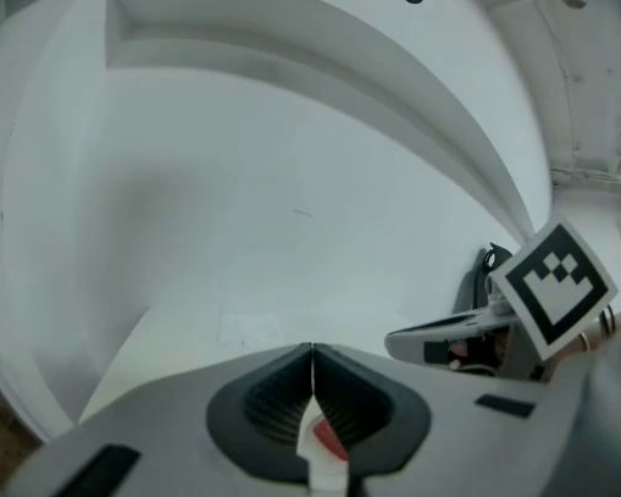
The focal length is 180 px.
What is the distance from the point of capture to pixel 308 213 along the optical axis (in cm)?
44.8

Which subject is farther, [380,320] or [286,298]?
[380,320]

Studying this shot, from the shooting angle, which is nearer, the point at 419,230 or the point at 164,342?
the point at 164,342

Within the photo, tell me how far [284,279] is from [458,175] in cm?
84.6

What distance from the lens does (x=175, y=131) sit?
30.7cm

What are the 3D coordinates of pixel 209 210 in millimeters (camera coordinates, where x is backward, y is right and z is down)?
(-368, -219, -83)

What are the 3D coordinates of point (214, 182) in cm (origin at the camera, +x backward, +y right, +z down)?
(-36.1, -20.7, -14.2)

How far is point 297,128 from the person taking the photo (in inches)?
15.69

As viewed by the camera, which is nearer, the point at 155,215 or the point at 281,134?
the point at 155,215

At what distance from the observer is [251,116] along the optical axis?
358mm

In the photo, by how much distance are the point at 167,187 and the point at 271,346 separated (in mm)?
399

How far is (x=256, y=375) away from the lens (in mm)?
66

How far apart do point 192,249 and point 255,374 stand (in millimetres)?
386

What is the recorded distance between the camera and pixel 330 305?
0.52 meters

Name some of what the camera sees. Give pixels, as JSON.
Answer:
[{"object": "meat", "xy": [327, 436]}]

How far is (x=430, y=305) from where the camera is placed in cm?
73.1

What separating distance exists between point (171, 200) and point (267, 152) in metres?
0.24

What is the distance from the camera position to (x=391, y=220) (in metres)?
0.55
